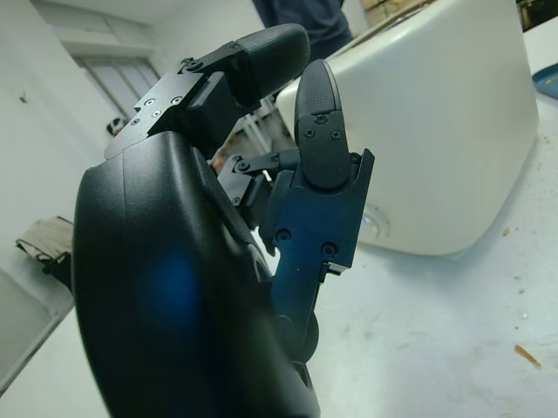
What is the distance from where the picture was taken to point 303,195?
0.262 feet

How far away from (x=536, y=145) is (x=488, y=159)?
0.488ft

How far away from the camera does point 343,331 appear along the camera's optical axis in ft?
0.775

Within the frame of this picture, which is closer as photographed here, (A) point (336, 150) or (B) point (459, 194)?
(A) point (336, 150)

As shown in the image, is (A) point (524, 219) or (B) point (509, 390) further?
(A) point (524, 219)

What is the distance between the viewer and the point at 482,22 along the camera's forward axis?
194 millimetres

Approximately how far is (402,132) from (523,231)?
0.158m

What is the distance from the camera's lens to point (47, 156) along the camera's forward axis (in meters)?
1.696

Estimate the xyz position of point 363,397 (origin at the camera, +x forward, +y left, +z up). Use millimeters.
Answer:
(187, -66, -142)

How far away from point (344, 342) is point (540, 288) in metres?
0.152

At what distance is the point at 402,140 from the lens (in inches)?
7.38

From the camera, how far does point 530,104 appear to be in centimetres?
28.0

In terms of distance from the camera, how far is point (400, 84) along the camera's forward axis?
6.70 inches

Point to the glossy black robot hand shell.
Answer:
(166,288)

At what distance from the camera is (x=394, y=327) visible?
0.216 meters

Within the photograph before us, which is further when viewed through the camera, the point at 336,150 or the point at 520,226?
the point at 520,226

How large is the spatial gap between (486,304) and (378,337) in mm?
85

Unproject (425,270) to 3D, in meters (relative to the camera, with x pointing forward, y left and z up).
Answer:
(0.245, -0.145, -0.065)
